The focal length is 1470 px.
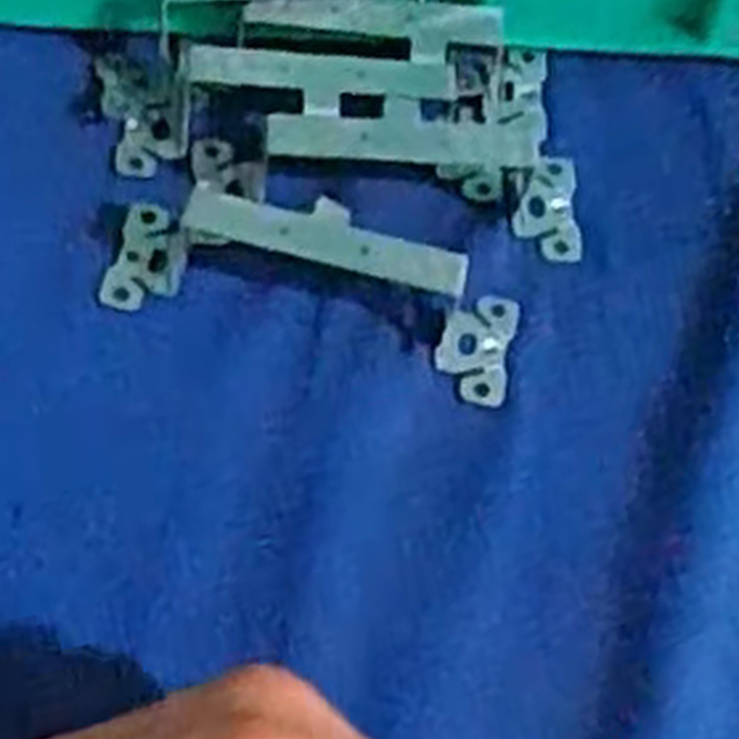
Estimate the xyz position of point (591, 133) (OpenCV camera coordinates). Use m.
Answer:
(0.062, -0.066, 0.424)

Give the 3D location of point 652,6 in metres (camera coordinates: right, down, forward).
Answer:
(0.080, -0.103, 0.430)

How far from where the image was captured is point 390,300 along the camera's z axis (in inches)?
15.11

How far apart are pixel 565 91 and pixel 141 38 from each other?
0.398ft

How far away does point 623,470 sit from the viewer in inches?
14.96

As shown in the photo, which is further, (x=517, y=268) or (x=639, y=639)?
(x=517, y=268)

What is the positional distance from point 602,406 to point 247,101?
0.123 m

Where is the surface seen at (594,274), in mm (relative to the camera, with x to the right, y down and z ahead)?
(61, -26, 407)

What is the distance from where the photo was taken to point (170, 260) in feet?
1.250

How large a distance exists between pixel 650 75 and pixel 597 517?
0.142 m

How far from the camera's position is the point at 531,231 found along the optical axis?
15.94 inches

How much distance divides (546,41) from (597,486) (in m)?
0.138

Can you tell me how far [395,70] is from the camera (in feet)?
1.281

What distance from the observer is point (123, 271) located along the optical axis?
0.377 meters

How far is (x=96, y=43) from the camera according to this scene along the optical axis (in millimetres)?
408

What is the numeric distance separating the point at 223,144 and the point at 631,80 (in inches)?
4.81

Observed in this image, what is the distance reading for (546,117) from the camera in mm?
425

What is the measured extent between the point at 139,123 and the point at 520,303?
11.4 cm

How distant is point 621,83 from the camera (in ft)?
1.426
